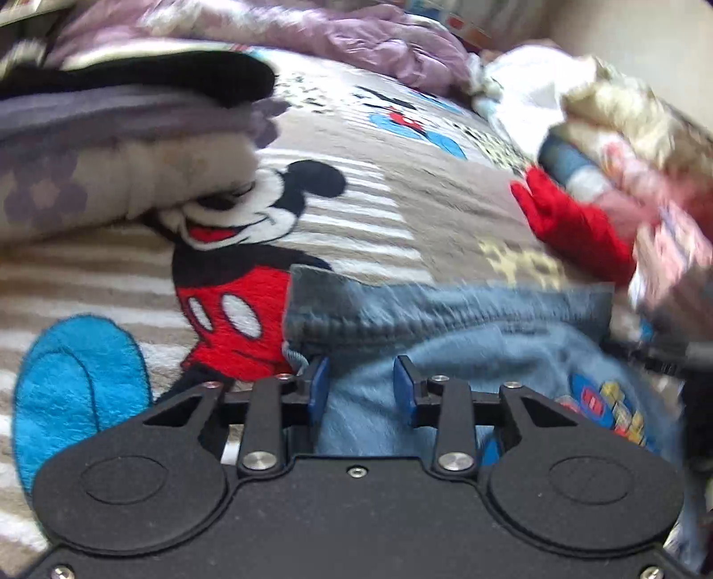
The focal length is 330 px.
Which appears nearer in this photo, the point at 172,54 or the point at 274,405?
the point at 274,405

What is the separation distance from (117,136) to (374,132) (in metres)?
0.382

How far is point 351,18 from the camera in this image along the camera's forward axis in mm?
1066

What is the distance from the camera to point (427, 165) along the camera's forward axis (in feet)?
1.367

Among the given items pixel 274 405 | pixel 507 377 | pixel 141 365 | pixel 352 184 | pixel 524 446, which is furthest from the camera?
pixel 352 184

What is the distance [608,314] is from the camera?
0.280 metres

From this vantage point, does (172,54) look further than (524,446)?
Yes

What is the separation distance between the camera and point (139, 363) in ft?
0.404

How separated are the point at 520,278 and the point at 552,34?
1.965 m

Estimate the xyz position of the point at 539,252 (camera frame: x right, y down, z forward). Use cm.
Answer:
(22.3, -4.2, 36.4)

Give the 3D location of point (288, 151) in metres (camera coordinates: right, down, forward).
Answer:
(-0.072, -0.138, 0.313)

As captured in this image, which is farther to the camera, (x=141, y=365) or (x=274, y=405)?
(x=141, y=365)

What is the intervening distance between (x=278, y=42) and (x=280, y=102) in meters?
0.939

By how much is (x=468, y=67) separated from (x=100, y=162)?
4.677 ft

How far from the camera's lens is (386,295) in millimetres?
186

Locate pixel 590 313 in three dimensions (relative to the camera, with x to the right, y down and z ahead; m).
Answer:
(0.230, 0.027, 0.270)

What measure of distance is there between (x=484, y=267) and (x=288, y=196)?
180mm

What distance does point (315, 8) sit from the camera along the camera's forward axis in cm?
101.4

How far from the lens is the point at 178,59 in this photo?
16.2cm

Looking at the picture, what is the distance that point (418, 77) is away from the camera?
3.400ft

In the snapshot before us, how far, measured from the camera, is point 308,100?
0.483 m

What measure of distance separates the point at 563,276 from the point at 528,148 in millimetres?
641

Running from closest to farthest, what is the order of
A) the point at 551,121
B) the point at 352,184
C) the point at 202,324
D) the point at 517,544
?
the point at 517,544
the point at 202,324
the point at 352,184
the point at 551,121
